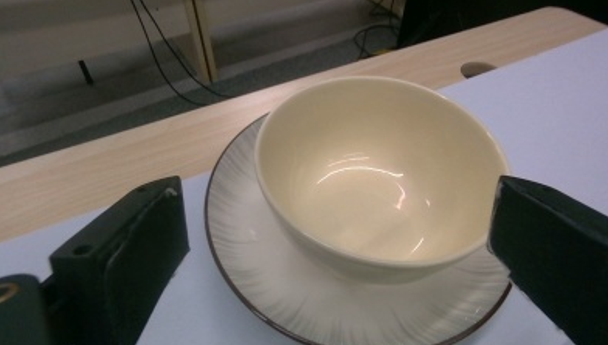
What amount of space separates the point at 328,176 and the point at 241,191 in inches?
2.39

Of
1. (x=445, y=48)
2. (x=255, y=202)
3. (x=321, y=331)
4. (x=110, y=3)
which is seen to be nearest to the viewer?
(x=321, y=331)

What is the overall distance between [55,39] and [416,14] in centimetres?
122.5

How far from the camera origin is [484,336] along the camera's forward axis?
0.178 m

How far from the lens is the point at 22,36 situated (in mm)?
997

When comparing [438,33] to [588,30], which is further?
[438,33]

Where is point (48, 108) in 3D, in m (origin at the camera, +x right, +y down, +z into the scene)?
(-0.997, -0.251, 1.297)

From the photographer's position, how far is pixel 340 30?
67.20 inches

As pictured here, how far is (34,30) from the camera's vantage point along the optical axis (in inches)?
39.45

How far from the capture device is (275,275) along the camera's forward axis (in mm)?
188

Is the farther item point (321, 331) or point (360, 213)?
point (360, 213)

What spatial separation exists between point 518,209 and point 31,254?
9.93 inches

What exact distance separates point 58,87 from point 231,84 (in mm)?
715

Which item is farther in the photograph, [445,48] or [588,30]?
[588,30]

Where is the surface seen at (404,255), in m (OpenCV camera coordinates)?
(0.059, 0.049, 0.200)

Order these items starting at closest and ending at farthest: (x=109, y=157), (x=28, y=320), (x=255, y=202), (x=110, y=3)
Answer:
(x=28, y=320) → (x=255, y=202) → (x=109, y=157) → (x=110, y=3)

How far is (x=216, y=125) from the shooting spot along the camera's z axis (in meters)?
0.314

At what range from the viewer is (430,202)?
0.210 meters

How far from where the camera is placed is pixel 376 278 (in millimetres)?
148

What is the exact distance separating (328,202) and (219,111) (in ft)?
0.535

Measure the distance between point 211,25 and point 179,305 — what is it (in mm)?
1321

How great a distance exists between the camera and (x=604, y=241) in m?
0.063

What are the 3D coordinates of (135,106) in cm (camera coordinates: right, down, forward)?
(-66.1, -25.9, 131.1)
